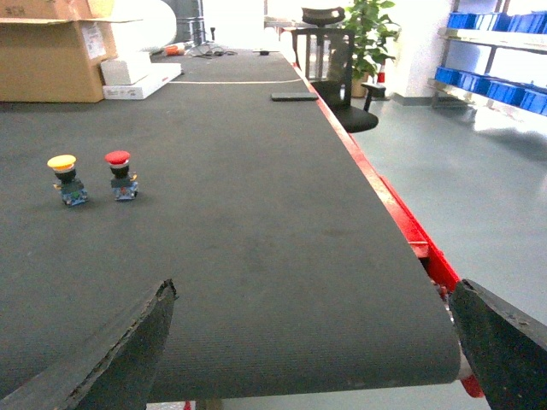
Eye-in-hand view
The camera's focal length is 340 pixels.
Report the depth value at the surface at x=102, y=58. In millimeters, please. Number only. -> 1180
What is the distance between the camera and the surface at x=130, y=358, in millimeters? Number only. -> 76
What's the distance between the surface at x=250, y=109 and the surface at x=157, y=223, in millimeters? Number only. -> 684
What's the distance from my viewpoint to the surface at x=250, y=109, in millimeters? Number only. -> 1110
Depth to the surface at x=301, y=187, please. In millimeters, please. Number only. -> 645
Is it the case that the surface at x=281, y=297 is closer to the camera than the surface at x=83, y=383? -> No.
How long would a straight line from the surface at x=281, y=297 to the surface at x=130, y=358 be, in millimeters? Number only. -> 332
